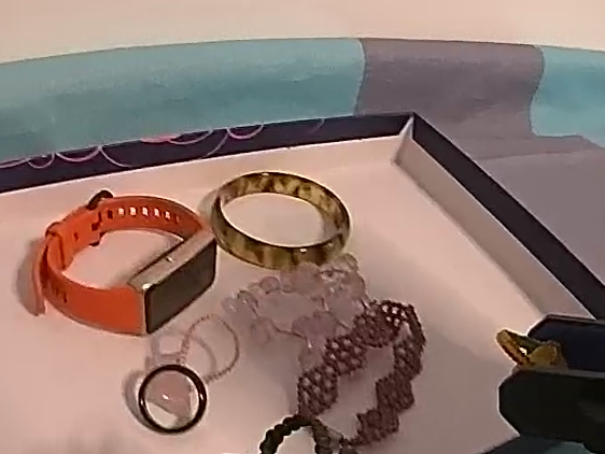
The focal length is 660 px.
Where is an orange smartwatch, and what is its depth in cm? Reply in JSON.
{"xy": [138, 306], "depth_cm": 22.3}
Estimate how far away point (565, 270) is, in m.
0.271
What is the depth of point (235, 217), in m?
0.294
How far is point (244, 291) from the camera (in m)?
0.249
